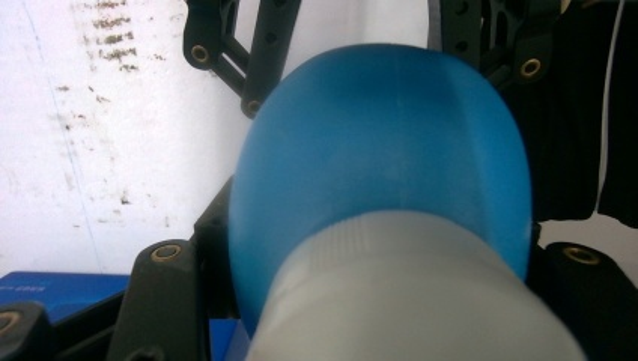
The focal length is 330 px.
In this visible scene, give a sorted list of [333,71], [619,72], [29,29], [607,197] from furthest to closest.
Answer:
1. [607,197]
2. [619,72]
3. [29,29]
4. [333,71]

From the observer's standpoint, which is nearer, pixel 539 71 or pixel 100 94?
pixel 539 71

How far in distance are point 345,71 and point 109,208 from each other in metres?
0.297

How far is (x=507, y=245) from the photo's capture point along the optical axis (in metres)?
0.077

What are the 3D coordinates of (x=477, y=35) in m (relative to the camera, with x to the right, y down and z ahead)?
(0.043, -0.040, 0.089)

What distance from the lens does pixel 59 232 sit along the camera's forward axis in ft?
1.005

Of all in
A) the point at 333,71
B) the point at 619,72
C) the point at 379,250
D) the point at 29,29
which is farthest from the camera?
the point at 619,72

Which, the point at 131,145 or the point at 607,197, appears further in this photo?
the point at 607,197

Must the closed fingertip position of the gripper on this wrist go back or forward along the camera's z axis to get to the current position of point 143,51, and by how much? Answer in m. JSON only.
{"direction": "forward", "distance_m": 0.138}

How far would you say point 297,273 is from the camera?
63 millimetres

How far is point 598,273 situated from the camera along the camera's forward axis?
76mm

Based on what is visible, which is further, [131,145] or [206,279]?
[131,145]

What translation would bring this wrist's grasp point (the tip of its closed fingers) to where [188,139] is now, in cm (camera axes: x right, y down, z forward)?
(-11.9, -4.2, 16.0)

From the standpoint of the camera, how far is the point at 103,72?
25.8cm

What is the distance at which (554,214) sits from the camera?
415mm

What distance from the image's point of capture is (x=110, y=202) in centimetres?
29.4

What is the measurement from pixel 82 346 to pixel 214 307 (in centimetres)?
3.2

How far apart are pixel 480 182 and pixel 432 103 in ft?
0.069

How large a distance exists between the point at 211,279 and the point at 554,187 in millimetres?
418

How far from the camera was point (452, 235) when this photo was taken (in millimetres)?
65

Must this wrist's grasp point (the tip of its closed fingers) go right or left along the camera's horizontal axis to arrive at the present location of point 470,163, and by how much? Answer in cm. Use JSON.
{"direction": "right", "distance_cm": 2.4}

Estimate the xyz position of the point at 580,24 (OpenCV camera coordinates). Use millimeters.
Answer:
(247, -148, 307)

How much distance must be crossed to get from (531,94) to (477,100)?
337mm

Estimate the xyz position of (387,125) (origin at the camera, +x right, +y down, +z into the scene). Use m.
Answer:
(0.016, -0.013, 0.075)

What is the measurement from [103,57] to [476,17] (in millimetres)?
275

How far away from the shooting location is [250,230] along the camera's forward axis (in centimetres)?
8.6

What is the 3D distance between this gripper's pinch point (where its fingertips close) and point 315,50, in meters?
0.172
